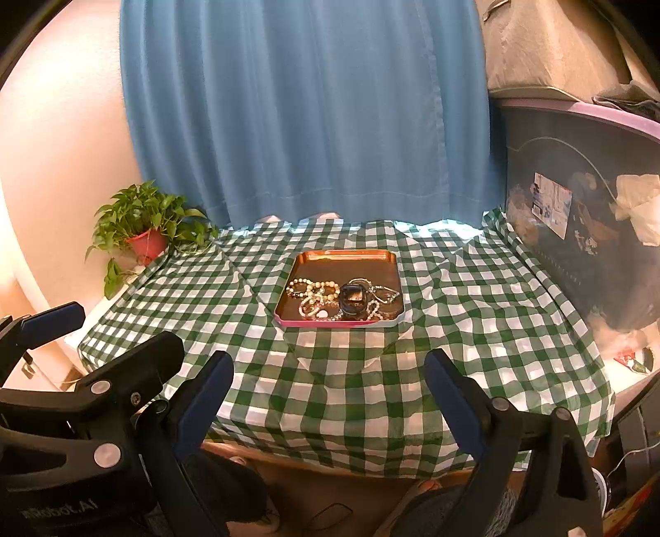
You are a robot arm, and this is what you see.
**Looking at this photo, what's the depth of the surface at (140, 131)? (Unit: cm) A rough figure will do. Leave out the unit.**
66

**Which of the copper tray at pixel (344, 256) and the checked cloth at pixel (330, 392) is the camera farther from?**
copper tray

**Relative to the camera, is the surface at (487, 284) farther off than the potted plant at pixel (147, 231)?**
no

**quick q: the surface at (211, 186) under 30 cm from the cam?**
no

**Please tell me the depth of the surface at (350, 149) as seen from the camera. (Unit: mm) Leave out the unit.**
637

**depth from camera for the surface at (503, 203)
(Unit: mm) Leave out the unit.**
663

